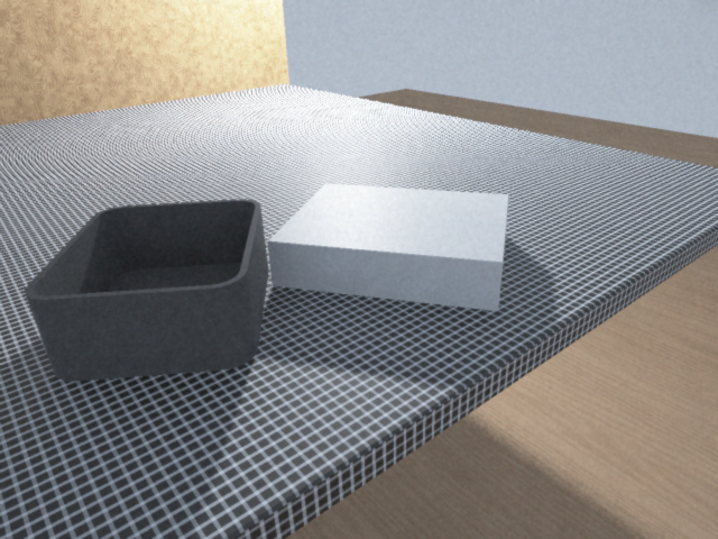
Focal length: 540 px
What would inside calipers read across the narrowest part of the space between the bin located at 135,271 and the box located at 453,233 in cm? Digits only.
0.6

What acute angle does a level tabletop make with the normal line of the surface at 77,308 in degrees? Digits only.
0

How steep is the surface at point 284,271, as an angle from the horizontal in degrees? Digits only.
90

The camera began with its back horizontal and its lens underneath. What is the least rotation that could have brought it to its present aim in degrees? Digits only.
63

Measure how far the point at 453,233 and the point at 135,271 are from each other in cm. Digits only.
32.6

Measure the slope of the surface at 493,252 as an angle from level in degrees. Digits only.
0

